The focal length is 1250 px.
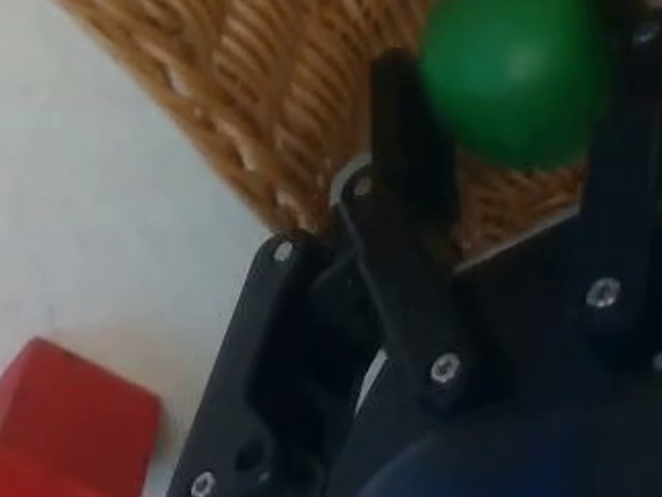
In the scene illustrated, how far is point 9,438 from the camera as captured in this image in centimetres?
38.4

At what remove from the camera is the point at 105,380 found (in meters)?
0.423

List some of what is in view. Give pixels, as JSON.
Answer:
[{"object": "ball", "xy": [512, 54]}]

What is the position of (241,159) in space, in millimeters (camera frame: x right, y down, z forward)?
(-21, -21, 298)

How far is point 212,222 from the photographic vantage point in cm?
38.5

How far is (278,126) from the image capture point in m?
0.300

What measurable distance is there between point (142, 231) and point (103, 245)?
1.4 cm

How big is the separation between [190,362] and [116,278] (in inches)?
1.66

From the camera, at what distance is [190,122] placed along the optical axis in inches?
11.30

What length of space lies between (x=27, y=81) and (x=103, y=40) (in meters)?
0.088

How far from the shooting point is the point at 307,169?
12.02 inches

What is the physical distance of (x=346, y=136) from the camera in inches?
12.46

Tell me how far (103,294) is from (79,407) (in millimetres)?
37

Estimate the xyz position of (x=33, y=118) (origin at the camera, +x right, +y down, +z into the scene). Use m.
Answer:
(-0.086, -0.038, 0.363)

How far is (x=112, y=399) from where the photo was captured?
41.9cm
